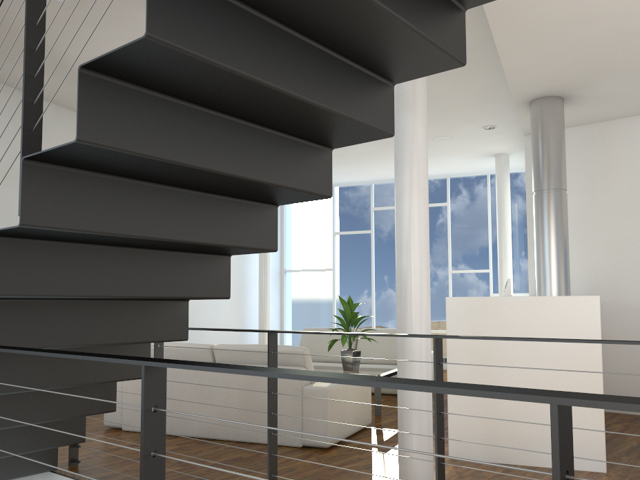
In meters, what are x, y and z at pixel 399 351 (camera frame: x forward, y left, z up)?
(2.62, -0.34, -0.48)

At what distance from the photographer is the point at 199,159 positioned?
1.61m

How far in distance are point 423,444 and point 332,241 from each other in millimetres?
5845

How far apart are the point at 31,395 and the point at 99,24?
7.05 ft

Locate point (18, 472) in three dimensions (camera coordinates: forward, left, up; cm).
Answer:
(285, 142, -109)

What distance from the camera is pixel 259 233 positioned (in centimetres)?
213

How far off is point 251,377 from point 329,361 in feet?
8.83

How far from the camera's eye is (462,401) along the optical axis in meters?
3.17

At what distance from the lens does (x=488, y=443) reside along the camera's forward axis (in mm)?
3098

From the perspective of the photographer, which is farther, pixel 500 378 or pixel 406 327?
pixel 500 378

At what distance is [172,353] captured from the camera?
12.8 ft

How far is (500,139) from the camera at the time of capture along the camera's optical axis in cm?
600

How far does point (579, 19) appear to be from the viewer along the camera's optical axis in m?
3.05

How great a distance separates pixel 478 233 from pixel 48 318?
6.28 metres

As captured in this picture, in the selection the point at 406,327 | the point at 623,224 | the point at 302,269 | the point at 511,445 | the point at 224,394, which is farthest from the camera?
the point at 302,269

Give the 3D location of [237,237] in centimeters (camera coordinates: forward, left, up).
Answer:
(204, 28, 1)

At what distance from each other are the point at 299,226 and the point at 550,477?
601 cm

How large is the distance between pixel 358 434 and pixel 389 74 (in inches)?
101

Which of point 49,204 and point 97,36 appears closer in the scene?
point 49,204

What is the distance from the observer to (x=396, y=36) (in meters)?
1.59

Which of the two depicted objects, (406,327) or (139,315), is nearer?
(139,315)

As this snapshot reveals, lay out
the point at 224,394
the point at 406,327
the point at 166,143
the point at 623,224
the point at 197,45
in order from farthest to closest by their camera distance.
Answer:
1. the point at 623,224
2. the point at 224,394
3. the point at 406,327
4. the point at 166,143
5. the point at 197,45

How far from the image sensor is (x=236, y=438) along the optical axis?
3.58 meters
